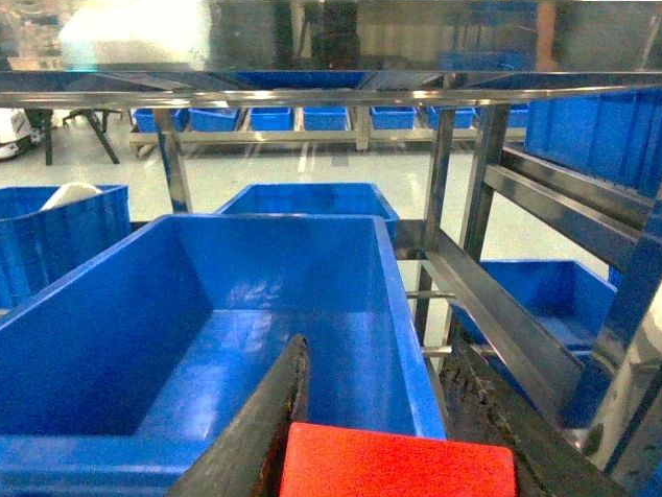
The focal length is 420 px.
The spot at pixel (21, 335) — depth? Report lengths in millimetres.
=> 364 mm
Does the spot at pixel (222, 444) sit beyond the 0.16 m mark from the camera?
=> no
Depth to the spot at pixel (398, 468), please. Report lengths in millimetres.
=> 61 mm
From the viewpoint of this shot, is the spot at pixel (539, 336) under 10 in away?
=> no
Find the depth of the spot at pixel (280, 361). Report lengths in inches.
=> 3.4 in
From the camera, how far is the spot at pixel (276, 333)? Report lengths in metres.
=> 0.644 m
